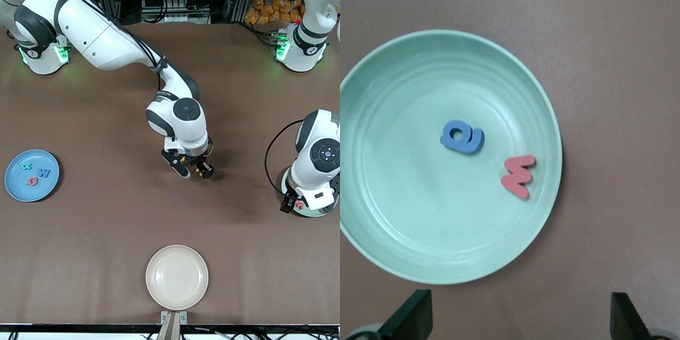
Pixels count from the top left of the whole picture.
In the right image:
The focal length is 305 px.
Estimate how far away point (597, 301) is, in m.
0.259
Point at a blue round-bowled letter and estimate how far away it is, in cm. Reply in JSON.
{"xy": [461, 138], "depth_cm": 25.2}
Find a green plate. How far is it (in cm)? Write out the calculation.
Location: (405, 212)
Endpoints: (441, 31), (441, 284)
Size in pixels = 284 − 31 = 253 px
Physical size ≈ 19.8 cm
Distance = focal length × physical size / size in pixels = 305 × 19.8 / 253 = 23.9 cm
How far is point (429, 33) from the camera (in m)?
0.234
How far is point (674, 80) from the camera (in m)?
0.245
